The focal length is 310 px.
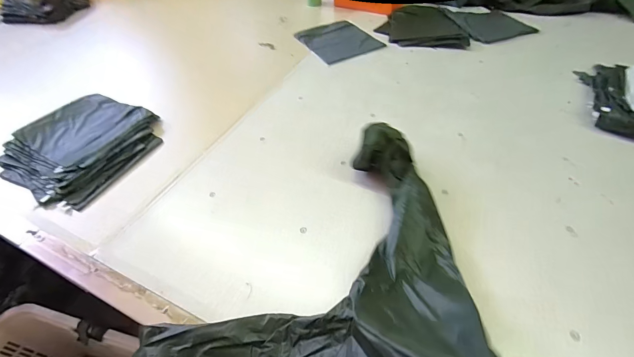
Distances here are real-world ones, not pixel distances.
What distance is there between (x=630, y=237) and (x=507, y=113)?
0.407 meters

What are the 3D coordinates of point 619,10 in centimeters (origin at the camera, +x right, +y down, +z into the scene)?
(125.1, -69.6, 129.8)

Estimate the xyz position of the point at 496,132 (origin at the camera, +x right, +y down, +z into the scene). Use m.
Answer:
(0.476, -0.121, 0.831)

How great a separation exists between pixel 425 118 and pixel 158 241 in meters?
0.756

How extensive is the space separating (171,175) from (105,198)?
153 millimetres

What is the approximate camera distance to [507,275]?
58.3 centimetres

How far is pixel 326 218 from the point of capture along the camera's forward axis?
0.676m

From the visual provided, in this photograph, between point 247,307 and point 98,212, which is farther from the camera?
point 98,212

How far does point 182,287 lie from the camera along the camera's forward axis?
23.17 inches

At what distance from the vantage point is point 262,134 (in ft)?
2.893

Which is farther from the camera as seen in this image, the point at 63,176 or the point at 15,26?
the point at 15,26

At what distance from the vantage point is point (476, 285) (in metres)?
0.574

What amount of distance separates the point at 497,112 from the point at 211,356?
2.978ft

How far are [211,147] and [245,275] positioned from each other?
397mm

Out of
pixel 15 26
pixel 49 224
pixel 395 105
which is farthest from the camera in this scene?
pixel 15 26

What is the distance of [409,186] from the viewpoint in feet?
2.105

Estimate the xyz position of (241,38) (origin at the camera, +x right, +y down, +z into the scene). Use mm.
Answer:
(-511, -954, 2136)

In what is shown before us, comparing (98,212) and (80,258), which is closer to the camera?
(80,258)

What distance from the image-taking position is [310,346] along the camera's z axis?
0.478m

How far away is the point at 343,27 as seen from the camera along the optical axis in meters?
1.303

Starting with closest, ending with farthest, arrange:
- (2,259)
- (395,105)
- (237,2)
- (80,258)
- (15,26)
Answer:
(80,258)
(395,105)
(2,259)
(15,26)
(237,2)

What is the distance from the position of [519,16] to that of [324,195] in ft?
4.292

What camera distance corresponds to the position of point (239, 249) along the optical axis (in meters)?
0.639
